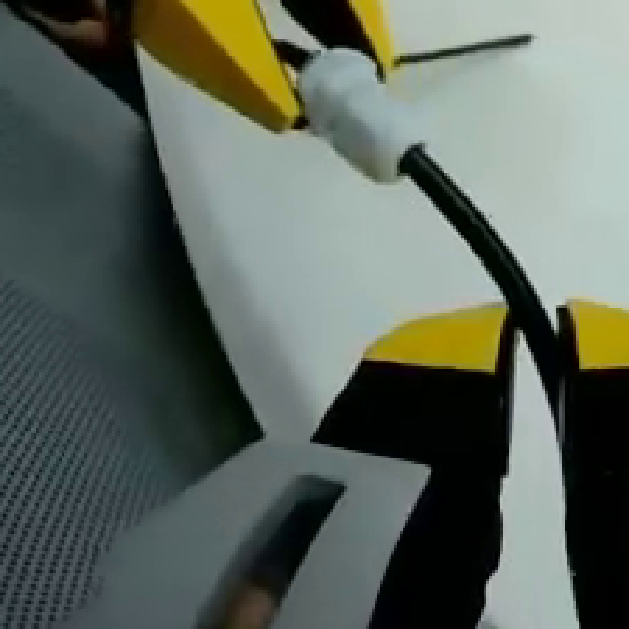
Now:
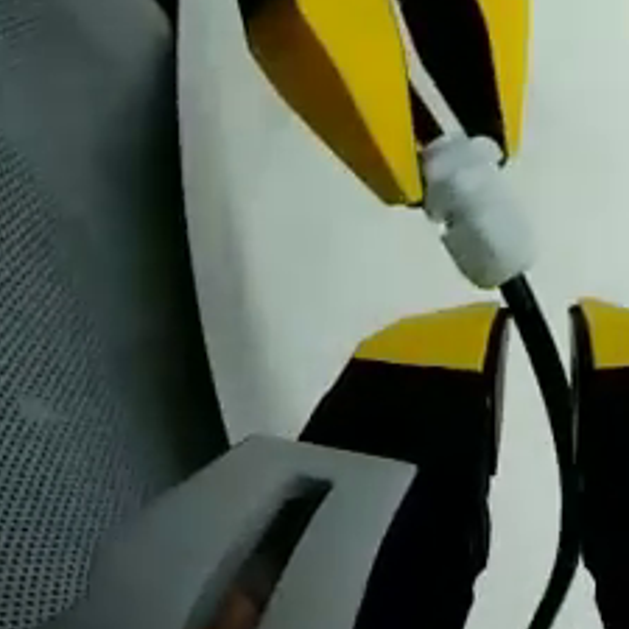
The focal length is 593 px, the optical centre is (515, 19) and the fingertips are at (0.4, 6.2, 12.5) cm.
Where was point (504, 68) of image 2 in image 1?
out of view
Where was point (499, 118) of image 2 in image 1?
[365, 38]
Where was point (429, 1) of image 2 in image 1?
out of view
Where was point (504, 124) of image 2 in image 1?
[372, 43]
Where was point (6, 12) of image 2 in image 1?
out of view
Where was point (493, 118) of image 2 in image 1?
[358, 38]
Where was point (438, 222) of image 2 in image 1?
[325, 135]
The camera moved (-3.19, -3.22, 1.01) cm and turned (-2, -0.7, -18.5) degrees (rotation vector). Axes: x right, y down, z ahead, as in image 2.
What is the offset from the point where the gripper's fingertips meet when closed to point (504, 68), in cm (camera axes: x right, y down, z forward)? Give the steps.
Same point in image 1: out of view, so can't triangulate
Estimated depth ≈ 13.4 cm
Right of the camera = (x − centre x) × depth / focal length = (504 − 515) × 13.4 / 593 = -0.2 cm
Down from the camera = (y − centre y) × depth / focal length = (68 − 19) × 13.4 / 593 = 1.1 cm
Offset = (right, down, depth) − fingertips = (-0.2, 1.1, 13.4) − (0.4, 6.2, 12.5) = (-0.6, -5.1, 0.9) cm
If I closed now, would that point be between the fingertips? no
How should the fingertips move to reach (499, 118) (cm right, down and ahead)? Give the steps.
Same point in image 1: (365, 38)
Lens distortion: small
With the camera's turn undone = (365, 38) rotated by (2, 0.7, 18.5) degrees = (377, -30)
Parallax in y = -30 − 118 = -148 px
Pixels from centre = -30 − 19 = -49 px
Depth = (focal length × move down − pixels from centre × move ahead) / parallax = (593 × (-3.22) − (-49) × 1.01) / (-148) = (-1909.46 − (-49.49)) / (-148) = -1859.97 / (-148) = 12.6 cm
Right of the camera = (x − centre x) × depth / focal length = (499 − 515) × 12.6 / 593 = -0.3 cm
Down from the camera = (y − centre y) × depth / focal length = (118 − 19) × 12.6 / 593 = 2.1 cm
Offset = (right, down, depth) − fingertips = (-0.3, 2.1, 12.6) − (0.4, 6.2, 12.5) = (-0.7, -4.1, 0.1) cm
If I closed now, would that point be between the fingertips? no
